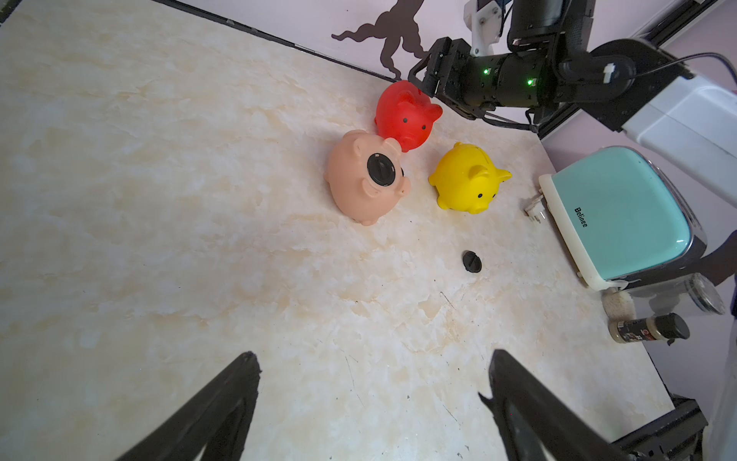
the peach-pink piggy bank at (364,175) depth value: 32 cm
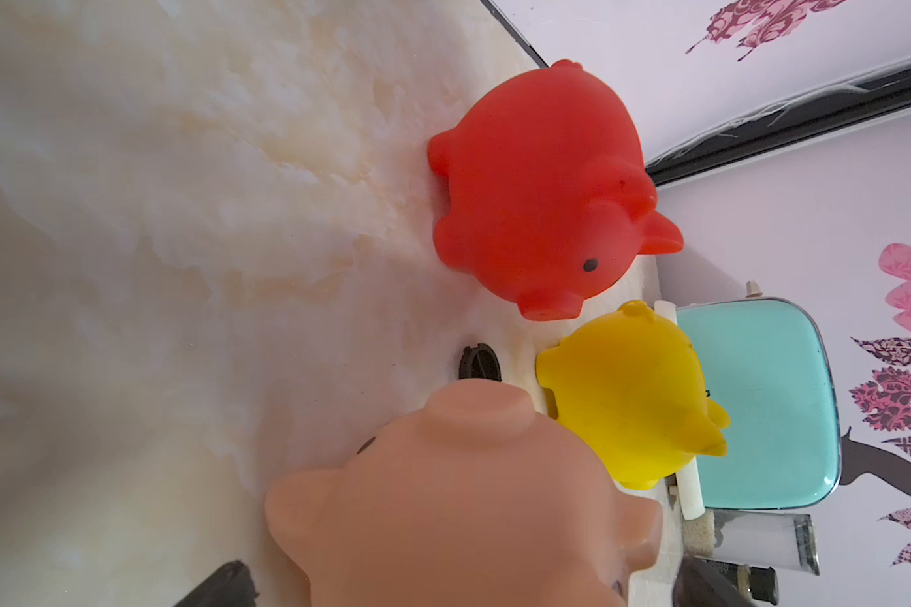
the yellow piggy bank at (621,373) depth value: 28 cm
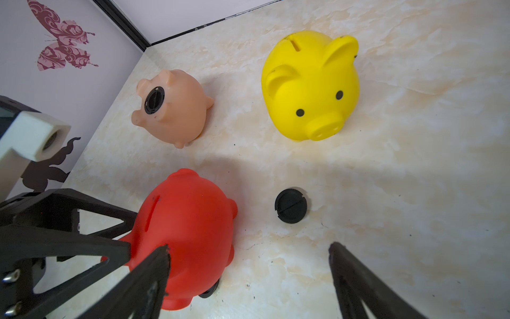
the yellow piggy bank at (310,82) depth value: 17 cm
